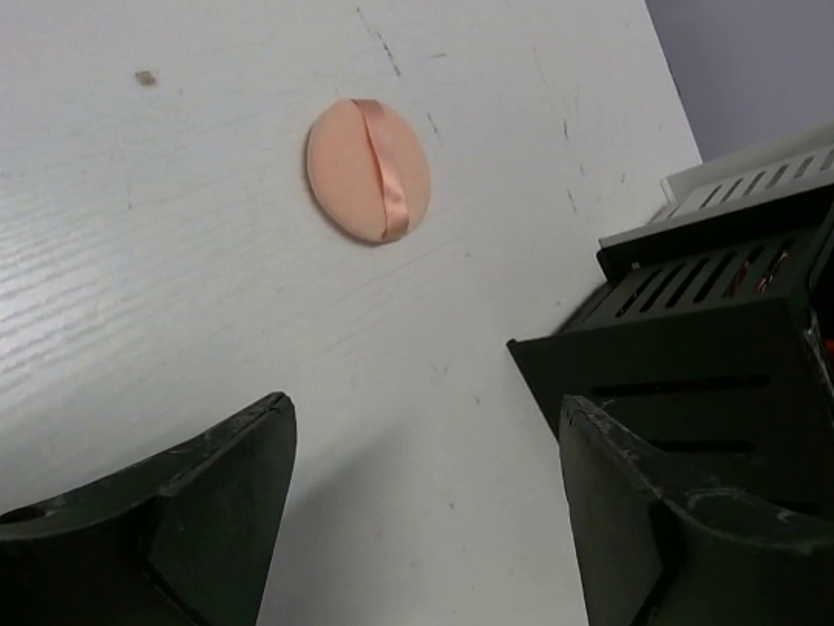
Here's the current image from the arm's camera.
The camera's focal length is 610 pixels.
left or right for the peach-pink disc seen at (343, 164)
Left.
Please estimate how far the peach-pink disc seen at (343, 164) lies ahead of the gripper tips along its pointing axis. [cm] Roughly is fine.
About 12 cm.
